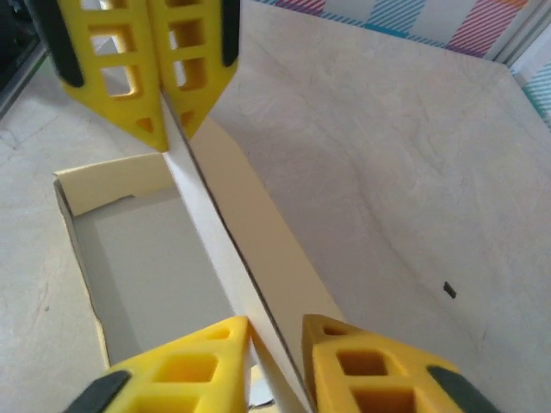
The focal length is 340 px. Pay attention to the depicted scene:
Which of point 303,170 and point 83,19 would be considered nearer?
point 83,19

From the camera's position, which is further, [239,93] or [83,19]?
[239,93]

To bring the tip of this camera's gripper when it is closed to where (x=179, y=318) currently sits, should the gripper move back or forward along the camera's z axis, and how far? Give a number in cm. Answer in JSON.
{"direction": "forward", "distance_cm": 15.2}

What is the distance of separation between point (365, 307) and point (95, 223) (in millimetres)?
232

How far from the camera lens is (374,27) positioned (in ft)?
2.101

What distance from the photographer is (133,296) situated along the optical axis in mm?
246

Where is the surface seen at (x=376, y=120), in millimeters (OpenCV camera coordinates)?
(137, -114, 439)

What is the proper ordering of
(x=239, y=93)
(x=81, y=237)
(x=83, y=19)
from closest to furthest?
(x=83, y=19)
(x=81, y=237)
(x=239, y=93)

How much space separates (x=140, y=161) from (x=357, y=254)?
0.677ft

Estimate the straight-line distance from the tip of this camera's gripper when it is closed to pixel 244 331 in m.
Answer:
0.016

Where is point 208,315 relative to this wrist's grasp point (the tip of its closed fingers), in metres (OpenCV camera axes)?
(-0.048, 0.045, 0.157)

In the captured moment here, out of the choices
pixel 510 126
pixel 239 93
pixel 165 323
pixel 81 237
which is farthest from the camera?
pixel 510 126

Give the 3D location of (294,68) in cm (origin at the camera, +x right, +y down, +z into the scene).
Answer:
(3.1, -19.1, 46.3)

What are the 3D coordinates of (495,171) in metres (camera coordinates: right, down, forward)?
(0.291, -0.047, 0.435)

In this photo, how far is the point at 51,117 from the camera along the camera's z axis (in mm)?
320

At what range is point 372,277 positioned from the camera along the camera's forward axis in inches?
11.88

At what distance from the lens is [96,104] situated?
0.313 ft

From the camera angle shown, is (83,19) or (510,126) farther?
(510,126)

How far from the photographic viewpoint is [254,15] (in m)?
0.523

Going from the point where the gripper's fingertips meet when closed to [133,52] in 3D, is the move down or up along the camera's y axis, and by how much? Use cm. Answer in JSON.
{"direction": "up", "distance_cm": 7.7}

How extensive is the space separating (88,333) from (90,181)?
0.112 m

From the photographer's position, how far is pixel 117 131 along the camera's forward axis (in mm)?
330

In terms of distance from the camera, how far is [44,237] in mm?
255

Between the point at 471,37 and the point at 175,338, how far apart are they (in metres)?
0.748

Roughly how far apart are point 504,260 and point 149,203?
36.0 cm

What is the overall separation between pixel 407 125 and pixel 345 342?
433mm

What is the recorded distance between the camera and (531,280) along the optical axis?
0.342 metres
